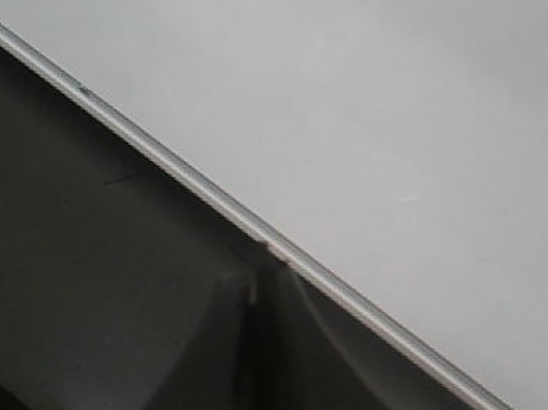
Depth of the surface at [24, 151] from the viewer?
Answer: 128.7 cm
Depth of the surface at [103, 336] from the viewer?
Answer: 118.0 cm
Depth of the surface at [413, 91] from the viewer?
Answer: 41.8 cm
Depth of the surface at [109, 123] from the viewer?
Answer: 53.5 cm
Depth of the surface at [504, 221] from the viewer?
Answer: 42.6 cm
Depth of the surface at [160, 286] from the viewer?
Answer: 121.8 cm
